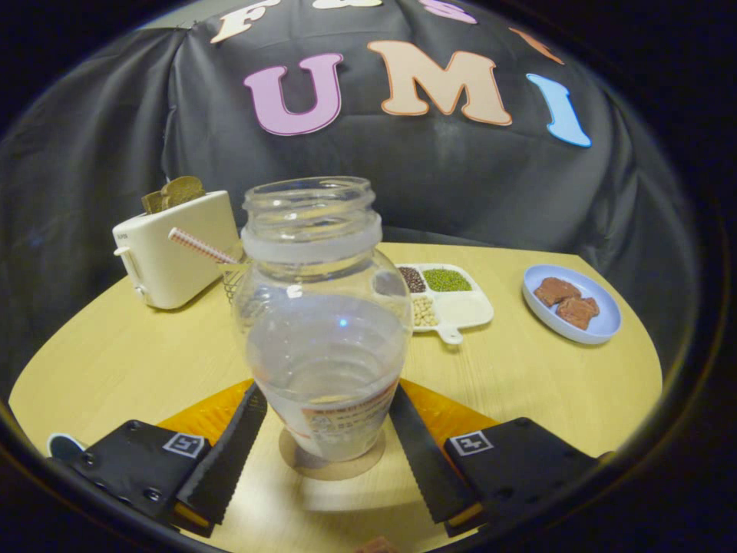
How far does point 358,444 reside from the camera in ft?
0.354

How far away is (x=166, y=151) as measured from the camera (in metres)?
0.595

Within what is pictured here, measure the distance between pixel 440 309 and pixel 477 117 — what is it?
1.893 feet

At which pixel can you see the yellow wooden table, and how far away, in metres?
(129, 354), 0.202 metres

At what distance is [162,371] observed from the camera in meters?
0.195

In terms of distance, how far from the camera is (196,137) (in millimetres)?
604

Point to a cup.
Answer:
[231,283]

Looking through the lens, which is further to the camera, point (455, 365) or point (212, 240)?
point (212, 240)

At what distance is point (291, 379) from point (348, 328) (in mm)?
25

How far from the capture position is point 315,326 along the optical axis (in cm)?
6.7

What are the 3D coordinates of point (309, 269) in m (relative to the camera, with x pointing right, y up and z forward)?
(-0.016, 0.002, 0.067)

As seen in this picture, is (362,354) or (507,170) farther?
(507,170)

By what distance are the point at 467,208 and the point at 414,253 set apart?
26.7 cm

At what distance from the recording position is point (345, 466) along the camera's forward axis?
12.6 centimetres

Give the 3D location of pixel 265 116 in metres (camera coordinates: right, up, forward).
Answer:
(-0.279, 0.553, 0.554)

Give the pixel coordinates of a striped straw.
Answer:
[201,246]

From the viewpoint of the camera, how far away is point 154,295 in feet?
0.898

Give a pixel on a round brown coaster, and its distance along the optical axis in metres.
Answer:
(366,463), 0.129 metres

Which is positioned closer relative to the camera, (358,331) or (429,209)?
(358,331)

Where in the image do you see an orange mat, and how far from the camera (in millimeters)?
(205, 411), 80 millimeters

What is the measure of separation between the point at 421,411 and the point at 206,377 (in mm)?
221

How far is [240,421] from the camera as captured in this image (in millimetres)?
81
